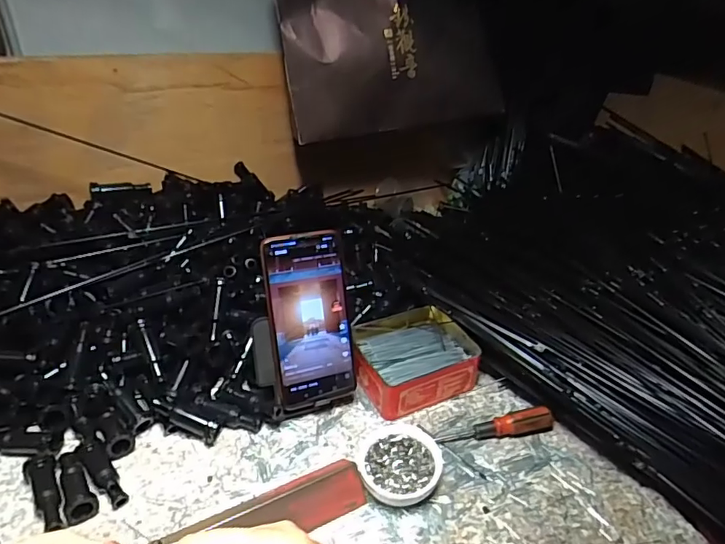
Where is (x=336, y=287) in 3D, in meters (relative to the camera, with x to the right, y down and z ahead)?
(-0.025, 0.015, 0.514)

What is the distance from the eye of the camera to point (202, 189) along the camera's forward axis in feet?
2.200

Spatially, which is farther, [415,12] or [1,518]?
[415,12]

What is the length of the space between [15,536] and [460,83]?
672mm

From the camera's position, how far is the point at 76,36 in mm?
657

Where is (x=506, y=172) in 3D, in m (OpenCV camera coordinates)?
(0.212, -0.146, 0.756)

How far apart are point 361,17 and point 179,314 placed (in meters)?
0.398

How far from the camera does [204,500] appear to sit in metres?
0.453

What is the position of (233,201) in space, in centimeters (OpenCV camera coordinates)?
(-16.7, -9.2, 69.2)

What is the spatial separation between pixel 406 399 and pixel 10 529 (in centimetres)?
34.3

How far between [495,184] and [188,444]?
523mm

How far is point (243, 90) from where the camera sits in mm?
674

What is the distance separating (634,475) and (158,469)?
1.432 feet

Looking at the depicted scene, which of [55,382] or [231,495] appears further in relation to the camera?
[55,382]

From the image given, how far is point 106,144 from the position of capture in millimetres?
633

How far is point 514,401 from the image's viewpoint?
558 millimetres

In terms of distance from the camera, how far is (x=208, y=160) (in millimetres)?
694

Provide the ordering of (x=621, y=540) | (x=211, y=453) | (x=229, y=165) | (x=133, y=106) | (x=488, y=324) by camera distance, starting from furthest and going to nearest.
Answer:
(x=229, y=165), (x=133, y=106), (x=488, y=324), (x=211, y=453), (x=621, y=540)

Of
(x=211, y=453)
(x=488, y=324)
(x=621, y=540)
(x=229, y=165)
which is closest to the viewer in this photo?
(x=621, y=540)

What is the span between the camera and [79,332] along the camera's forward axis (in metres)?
0.545

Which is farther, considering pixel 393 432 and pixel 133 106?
pixel 133 106

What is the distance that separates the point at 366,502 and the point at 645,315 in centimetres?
31.1

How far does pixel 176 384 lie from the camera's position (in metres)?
0.520
